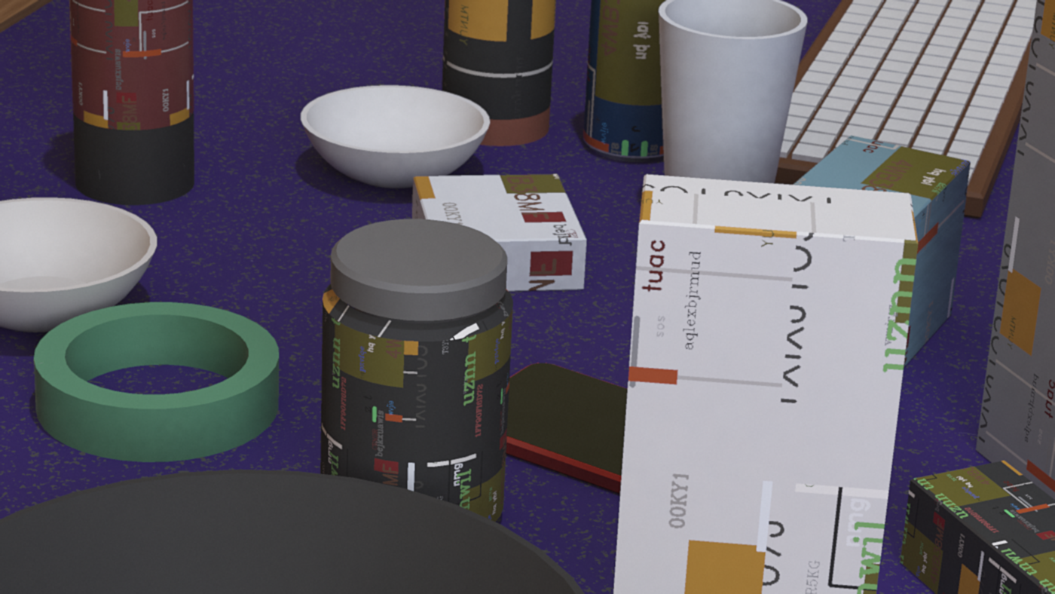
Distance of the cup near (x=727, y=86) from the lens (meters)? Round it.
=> About 1.2 m.
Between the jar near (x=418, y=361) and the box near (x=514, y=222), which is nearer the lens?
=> The jar.
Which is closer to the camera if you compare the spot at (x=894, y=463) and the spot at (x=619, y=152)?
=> The spot at (x=894, y=463).
